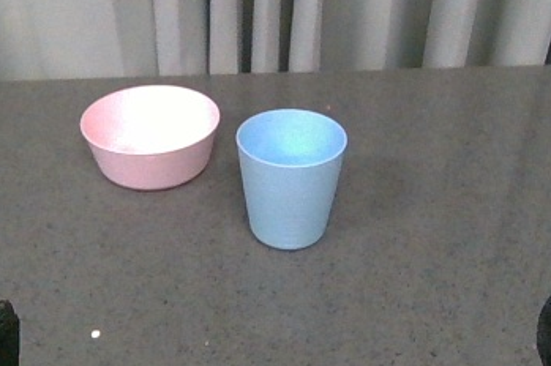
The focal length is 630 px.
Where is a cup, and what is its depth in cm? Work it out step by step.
Pixel: (292, 150)
Edge pixels: (292, 109), (292, 250)
Span in the image = 250 - 109 = 141 px
Real span ≈ 10.3 cm
Depth = focal length * real span / span in the image = 630 * 10.3 / 141 = 46.0 cm
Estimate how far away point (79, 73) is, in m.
0.716
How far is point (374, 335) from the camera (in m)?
0.387
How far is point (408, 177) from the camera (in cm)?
53.3
